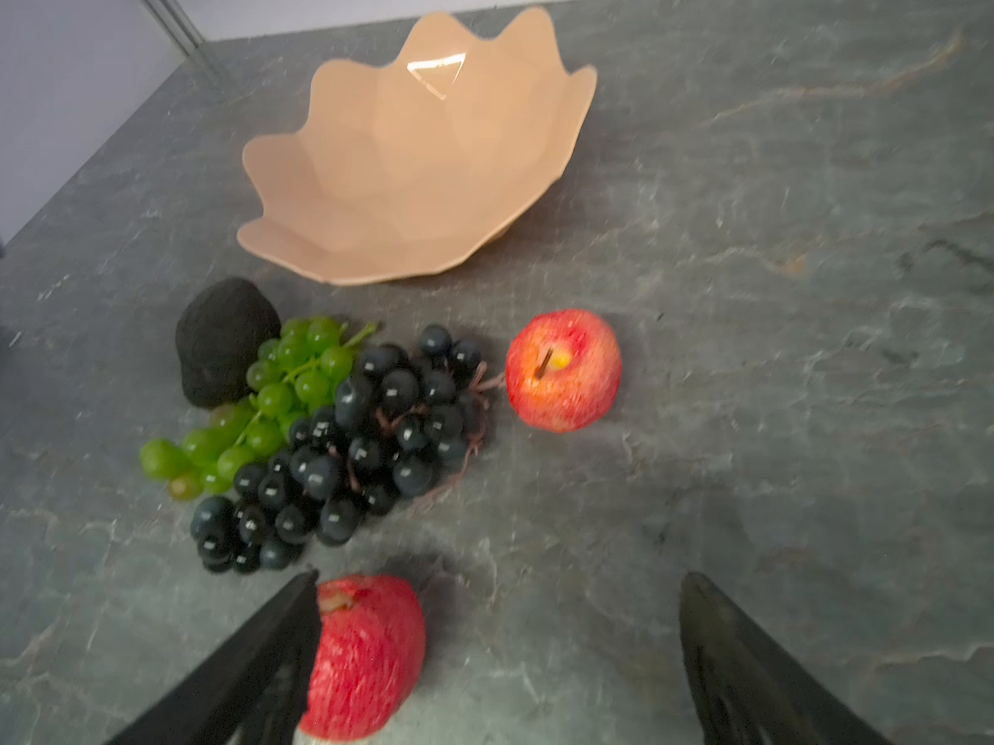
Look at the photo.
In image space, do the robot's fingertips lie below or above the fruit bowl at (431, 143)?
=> In the shot, the robot's fingertips are below the fruit bowl at (431, 143).
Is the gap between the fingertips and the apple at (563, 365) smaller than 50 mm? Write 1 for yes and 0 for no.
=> 0
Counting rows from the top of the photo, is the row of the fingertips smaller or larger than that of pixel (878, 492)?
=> The row number is larger for the fingertips.
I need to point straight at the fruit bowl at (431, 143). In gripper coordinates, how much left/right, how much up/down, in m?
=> The in-plane displacement from the gripper axis to the fruit bowl at (431, 143) amounts to 0.051 m left and 0.080 m up.
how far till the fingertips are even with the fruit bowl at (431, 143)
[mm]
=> 334 mm more.
